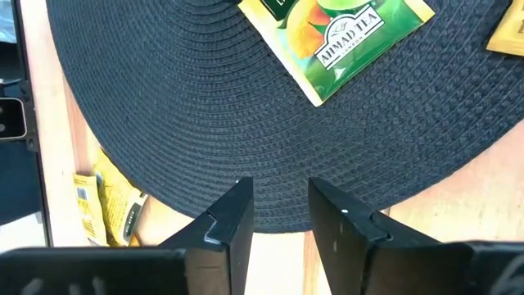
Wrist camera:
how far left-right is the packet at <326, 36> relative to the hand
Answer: right by 2.3 cm
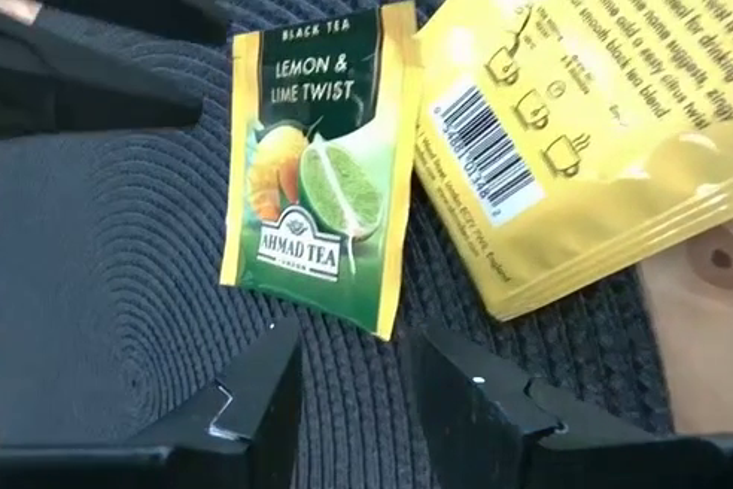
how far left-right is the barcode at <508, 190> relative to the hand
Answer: right by 2.7 cm
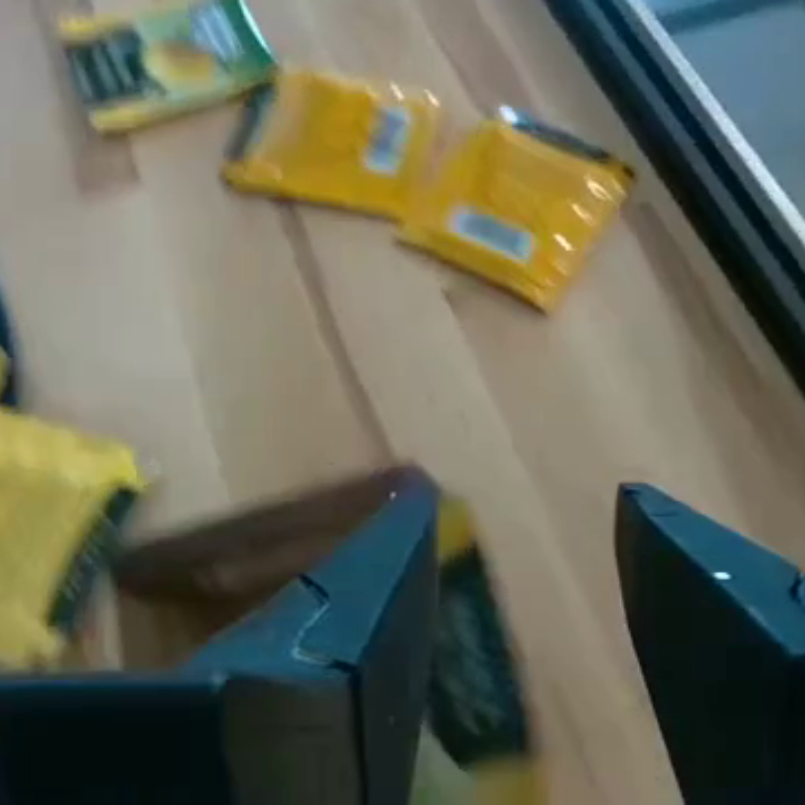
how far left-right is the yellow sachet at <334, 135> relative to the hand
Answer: left by 6.3 cm
